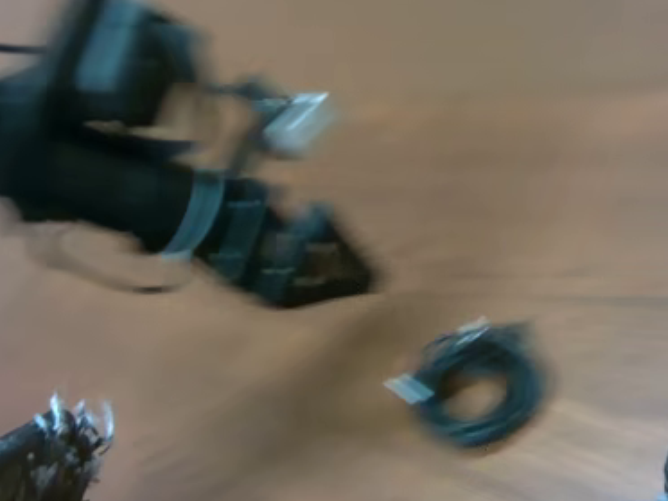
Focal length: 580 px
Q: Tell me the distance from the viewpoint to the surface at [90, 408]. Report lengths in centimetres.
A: It's about 71.0 cm away.
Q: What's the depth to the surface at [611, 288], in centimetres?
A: About 46.5 cm from the camera.
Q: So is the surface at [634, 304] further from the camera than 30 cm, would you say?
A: yes
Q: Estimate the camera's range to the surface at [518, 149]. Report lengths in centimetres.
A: 63.0 cm.
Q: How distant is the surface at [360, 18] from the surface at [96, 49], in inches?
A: Around 20.4 in.
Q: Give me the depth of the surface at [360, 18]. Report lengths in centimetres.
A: Looks like 75.4 cm.
